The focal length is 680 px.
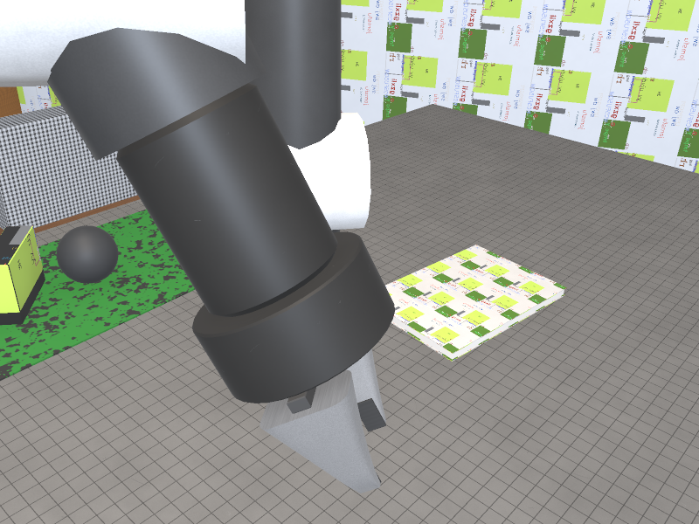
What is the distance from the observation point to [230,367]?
10.89 inches

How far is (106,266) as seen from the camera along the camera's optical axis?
0.763 metres

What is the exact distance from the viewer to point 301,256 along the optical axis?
270mm

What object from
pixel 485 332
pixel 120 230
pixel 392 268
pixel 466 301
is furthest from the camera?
pixel 120 230

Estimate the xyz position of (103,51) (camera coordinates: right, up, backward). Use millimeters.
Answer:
(-84, 72, -230)

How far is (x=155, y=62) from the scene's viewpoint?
23.3cm

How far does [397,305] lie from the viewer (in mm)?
747

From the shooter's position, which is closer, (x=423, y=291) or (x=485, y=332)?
(x=485, y=332)

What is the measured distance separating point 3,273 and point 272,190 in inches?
20.75

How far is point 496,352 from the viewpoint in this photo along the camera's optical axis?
27.35 inches

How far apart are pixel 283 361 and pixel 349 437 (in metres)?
0.043

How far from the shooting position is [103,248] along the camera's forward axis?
29.82 inches

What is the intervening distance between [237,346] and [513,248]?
26.87 inches

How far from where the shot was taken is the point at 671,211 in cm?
101.3

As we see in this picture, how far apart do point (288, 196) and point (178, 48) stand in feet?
0.224

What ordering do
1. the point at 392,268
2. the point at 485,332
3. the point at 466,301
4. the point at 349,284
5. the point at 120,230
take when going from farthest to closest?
the point at 120,230, the point at 392,268, the point at 466,301, the point at 485,332, the point at 349,284

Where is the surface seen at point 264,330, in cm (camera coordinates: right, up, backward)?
(-3.3, -2.7, -26.1)

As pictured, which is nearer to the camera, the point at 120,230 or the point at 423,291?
the point at 423,291

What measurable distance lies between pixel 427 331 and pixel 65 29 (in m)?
0.534

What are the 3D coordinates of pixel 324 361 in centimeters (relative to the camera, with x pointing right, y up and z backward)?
(-1.0, -4.0, -26.8)

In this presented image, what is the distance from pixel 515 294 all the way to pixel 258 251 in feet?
1.840

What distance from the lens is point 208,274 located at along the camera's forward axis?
0.880 feet
